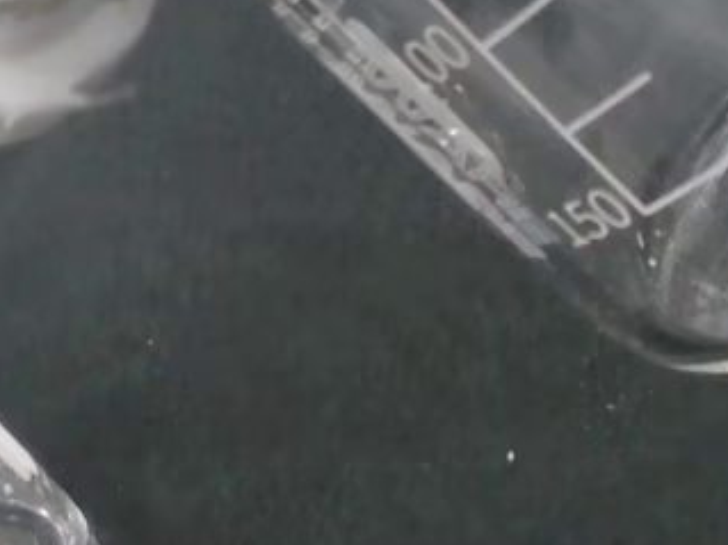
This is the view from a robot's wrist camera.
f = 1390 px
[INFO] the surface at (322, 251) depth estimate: 9.9 in.
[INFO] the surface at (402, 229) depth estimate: 9.7 in.
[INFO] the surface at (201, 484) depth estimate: 8.6 in.
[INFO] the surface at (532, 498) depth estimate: 7.4 in.
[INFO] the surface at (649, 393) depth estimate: 7.6 in.
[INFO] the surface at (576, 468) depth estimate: 7.5 in.
